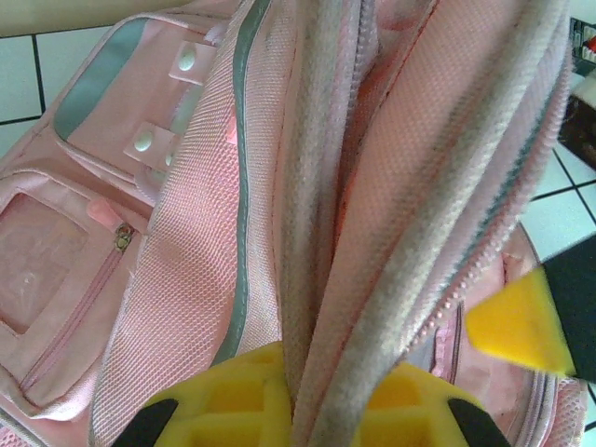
the point at (70,194) distance from viewpoint:
11.8 in
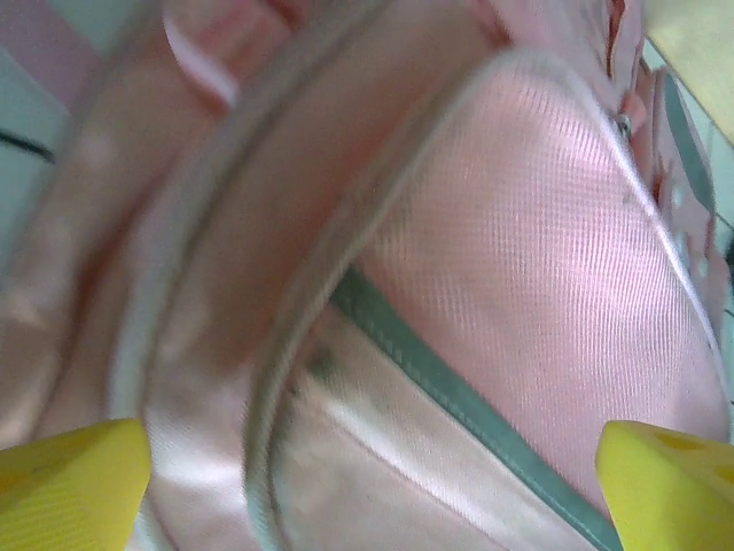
the point at (713,517) distance from viewpoint:
2.6 in
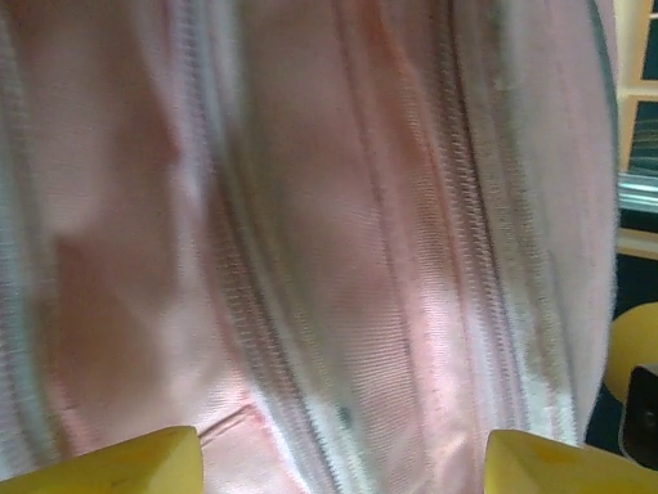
the point at (94,484) distance from viewpoint:
2.7 in
